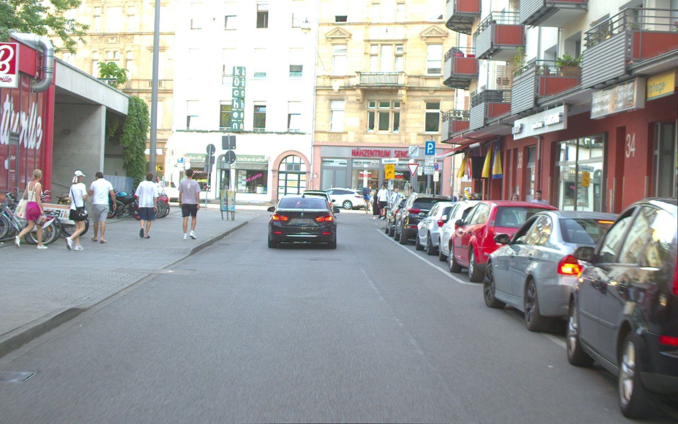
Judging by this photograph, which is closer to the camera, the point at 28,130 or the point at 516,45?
the point at 28,130

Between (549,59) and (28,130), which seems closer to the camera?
(28,130)

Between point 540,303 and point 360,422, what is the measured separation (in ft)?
21.2

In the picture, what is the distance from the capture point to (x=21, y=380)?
976cm

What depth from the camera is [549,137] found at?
40.1 meters

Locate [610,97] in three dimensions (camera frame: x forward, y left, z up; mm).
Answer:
(27178, -6143, 2454)

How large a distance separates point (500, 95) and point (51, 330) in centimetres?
3306

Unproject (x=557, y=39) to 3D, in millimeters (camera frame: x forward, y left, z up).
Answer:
(40006, -7295, 5527)

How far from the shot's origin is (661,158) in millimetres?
27558

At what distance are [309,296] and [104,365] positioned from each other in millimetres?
6900

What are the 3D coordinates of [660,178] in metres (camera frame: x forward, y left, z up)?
(27.59, -7.37, 0.67)

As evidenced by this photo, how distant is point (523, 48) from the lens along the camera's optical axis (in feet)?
145

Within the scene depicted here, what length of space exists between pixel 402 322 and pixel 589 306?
366 centimetres

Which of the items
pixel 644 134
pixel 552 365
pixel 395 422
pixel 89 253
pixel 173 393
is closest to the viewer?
pixel 395 422

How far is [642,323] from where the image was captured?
8.14 metres

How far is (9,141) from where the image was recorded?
100 ft

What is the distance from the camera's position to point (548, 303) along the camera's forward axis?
1354 cm

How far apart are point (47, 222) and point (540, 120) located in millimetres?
15902

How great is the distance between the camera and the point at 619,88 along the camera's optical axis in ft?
86.3

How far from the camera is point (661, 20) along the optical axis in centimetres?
2760

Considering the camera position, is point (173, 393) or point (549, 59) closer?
point (173, 393)

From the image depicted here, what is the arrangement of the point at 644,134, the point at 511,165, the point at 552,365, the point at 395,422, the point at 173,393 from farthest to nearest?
the point at 511,165, the point at 644,134, the point at 552,365, the point at 173,393, the point at 395,422

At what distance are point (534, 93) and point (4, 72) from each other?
15796mm
